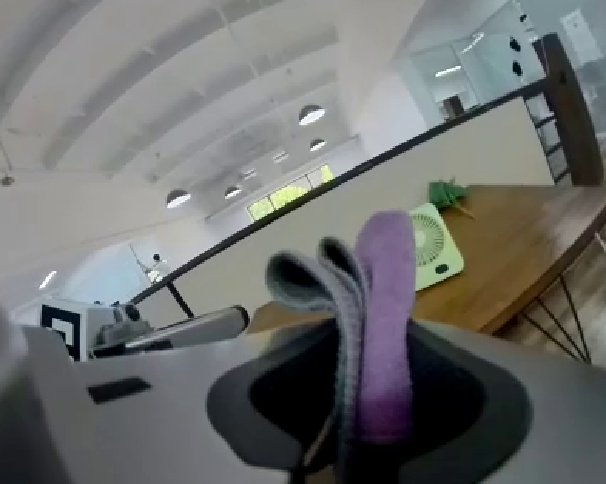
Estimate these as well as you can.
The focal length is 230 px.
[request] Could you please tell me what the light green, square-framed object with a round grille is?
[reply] A small fan
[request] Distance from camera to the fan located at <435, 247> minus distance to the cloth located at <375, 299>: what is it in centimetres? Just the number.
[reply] 31.5
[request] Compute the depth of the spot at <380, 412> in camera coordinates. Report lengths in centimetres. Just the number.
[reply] 7.9
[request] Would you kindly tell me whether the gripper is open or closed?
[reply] The gripper appears to be closed on the folded fabric.
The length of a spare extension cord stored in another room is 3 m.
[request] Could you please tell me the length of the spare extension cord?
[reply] The spare extension cord is 3 m long.
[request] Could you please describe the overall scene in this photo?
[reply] The photo shows a tilted view of a bright indoor space with a white ceiling, hanging dome lamps and a low partition wall. In the foreground, folded purple and grey fabric is at the gripper, and behind it is a wooden table with a light green fan and a green leafy item. A robot arm and a black-and-white square marker can be seen on the left.
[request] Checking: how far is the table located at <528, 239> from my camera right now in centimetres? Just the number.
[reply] 31.1
